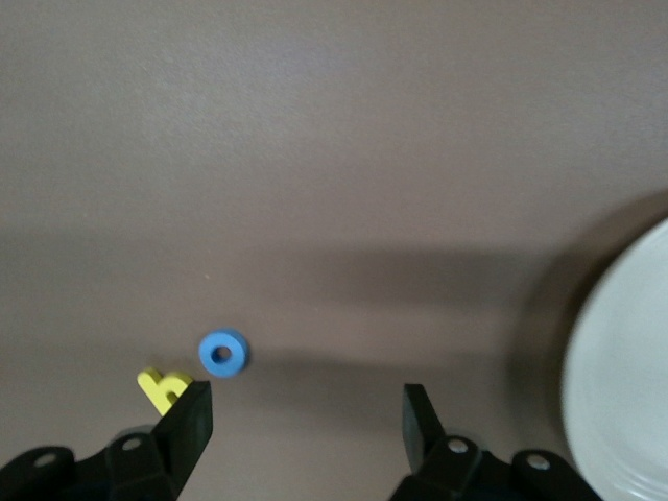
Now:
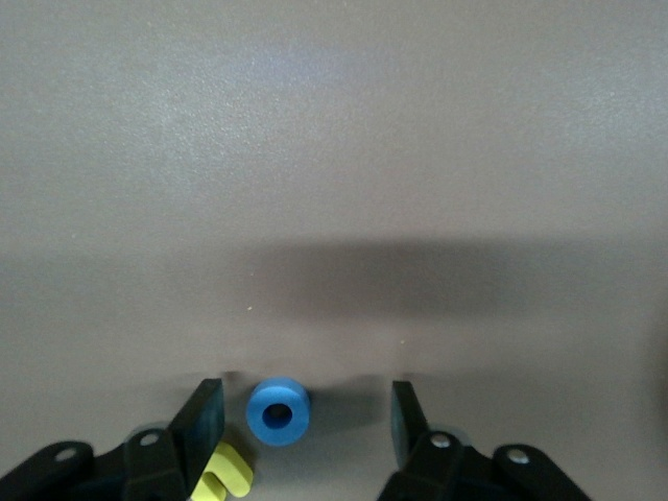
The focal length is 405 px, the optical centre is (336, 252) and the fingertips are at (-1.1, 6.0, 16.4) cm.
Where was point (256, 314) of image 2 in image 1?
[213, 281]
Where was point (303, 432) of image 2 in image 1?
[238, 369]
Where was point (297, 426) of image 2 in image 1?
[234, 364]
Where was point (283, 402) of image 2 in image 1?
[226, 345]
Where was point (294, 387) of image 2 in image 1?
[236, 336]
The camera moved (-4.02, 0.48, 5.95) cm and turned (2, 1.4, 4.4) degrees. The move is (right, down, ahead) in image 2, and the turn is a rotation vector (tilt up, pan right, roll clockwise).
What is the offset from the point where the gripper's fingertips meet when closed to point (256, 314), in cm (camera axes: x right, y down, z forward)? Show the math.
Same point in image 1: (213, 281)
Lens distortion: small
Without the rotation = (213, 281) rotated by (-2, -1.4, -4.4) degrees = (205, 305)
Disparity in x = 205 - 256 = -51 px
Pixels from centre = 205 - 336 = -131 px
Depth = (focal length × move right - pixels from centre × move ahead) / disparity = (405 × (-4.02) - (-131) × 5.95) / (-51) = (-1628.1 - (-779.45)) / (-51) = -848.65 / (-51) = 16.6 cm
Right of the camera = (x - centre x) × depth / focal length = (256 - 336) × 16.6 / 405 = -3.3 cm
Down from the camera = (y - centre y) × depth / focal length = (314 - 252) × 16.6 / 405 = 2.5 cm
From the fingertips = (right, down, depth) - fingertips = (-3.3, 2.5, 16.6) - (-1.1, 6.0, 16.4) = (-2.2, -3.5, 0.2) cm
Between the fingers? no
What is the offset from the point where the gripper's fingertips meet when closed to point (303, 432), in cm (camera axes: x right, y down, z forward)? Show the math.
Same point in image 1: (238, 369)
Lens distortion: small
Without the rotation = (238, 369) rotated by (-2, -1.4, -4.4) degrees = (236, 393)
Disparity in x = 236 - 303 = -67 px
Pixels from centre = 236 - 336 = -100 px
Depth = (focal length × move right - pixels from centre × move ahead) / disparity = (405 × (-4.02) - (-100) × 5.95) / (-67) = (-1628.1 - (-595)) / (-67) = -1033.1 / (-67) = 15.4 cm
Right of the camera = (x - centre x) × depth / focal length = (303 - 336) × 15.4 / 405 = -1.3 cm
Down from the camera = (y - centre y) × depth / focal length = (432 - 252) × 15.4 / 405 = 6.8 cm
From the fingertips = (right, down, depth) - fingertips = (-1.3, 6.8, 15.4) - (-1.1, 6.0, 16.4) = (-0.2, 0.8, -1.0) cm
Between the fingers? yes
